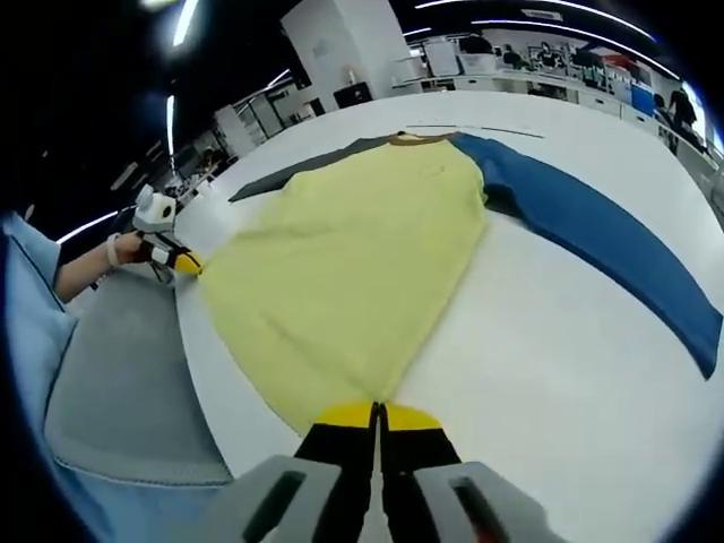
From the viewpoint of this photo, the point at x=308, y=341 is 15.9 centimetres away.
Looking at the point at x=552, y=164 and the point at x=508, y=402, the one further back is the point at x=552, y=164.
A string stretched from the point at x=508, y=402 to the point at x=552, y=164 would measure 28.7 centimetres.
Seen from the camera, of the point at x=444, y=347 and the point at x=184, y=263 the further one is the point at x=184, y=263.
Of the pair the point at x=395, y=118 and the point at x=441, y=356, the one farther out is the point at x=395, y=118.
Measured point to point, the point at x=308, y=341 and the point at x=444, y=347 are 9.0 centimetres apart.
